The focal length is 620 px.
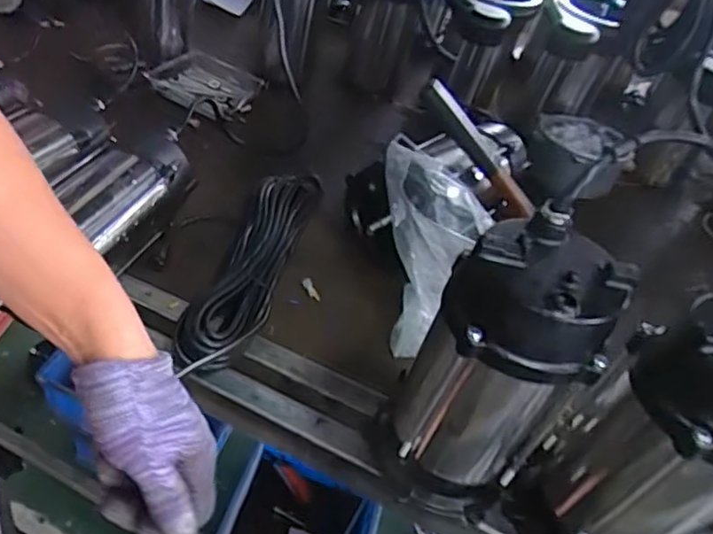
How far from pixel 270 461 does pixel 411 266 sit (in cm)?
86.8

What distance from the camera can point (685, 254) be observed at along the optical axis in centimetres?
113.5

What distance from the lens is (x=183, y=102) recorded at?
42.90 inches

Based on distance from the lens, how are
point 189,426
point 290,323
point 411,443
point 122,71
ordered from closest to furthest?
point 189,426
point 411,443
point 290,323
point 122,71

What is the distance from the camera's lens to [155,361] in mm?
380

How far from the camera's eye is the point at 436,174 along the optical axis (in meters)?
0.79

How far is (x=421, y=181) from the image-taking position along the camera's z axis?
2.589 feet

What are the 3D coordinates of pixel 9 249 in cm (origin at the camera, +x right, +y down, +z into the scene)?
(-21.6, -1.1, 35.7)

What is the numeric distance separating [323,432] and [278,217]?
0.32 metres

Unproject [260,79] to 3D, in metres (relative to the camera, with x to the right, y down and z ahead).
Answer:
(-0.182, -0.351, 1.155)

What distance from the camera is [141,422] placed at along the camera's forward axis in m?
0.36

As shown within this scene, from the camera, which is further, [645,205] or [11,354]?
[11,354]

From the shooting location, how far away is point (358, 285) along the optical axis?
32.85 inches

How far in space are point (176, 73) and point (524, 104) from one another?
0.71 meters

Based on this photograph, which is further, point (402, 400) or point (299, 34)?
point (299, 34)

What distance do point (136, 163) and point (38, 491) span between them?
96.0 centimetres

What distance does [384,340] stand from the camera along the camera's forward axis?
78.6cm

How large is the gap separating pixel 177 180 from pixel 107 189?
114mm

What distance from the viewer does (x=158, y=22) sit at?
1.20 metres

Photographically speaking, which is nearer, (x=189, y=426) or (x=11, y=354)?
(x=189, y=426)

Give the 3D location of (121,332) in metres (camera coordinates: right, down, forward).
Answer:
(-0.150, 0.042, 0.378)

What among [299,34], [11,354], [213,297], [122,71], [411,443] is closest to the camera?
[411,443]

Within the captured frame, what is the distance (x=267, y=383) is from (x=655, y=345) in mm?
383
